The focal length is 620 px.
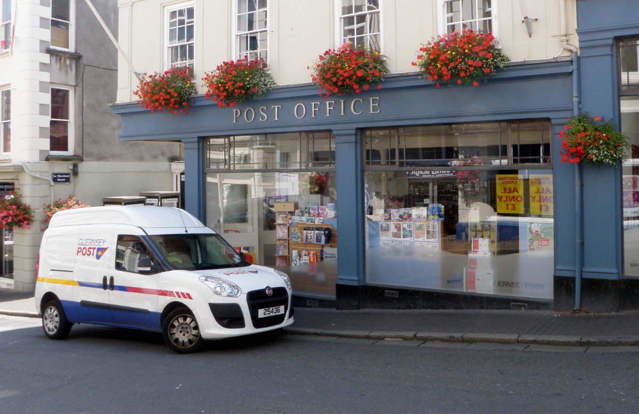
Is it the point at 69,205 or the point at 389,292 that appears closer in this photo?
the point at 389,292

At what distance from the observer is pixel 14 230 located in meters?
17.9

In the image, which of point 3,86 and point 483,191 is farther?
point 3,86

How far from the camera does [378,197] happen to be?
39.7 feet

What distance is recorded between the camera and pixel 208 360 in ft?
27.5

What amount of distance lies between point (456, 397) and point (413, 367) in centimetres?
139

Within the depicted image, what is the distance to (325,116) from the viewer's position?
12.4 meters

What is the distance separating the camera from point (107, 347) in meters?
9.81

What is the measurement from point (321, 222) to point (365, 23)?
4.10 m

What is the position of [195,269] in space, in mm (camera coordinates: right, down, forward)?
(-1875, 944, 9383)

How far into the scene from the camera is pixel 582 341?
327 inches

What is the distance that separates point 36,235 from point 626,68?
1545cm

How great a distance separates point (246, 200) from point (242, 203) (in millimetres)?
155

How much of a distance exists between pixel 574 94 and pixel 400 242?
407cm

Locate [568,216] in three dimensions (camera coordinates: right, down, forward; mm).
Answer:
(4102, 158, 10188)

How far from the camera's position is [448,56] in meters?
10.4

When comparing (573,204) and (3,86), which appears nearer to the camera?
(573,204)

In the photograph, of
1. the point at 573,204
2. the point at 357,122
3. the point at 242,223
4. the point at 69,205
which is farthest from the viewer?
the point at 69,205

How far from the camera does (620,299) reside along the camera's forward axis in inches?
387

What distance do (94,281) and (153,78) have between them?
18.9 ft

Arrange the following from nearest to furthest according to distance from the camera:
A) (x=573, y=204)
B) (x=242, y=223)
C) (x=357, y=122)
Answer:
(x=573, y=204)
(x=357, y=122)
(x=242, y=223)

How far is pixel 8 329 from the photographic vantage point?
40.7 feet

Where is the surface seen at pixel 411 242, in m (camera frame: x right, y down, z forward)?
(1.77, 0.68, 11.87)
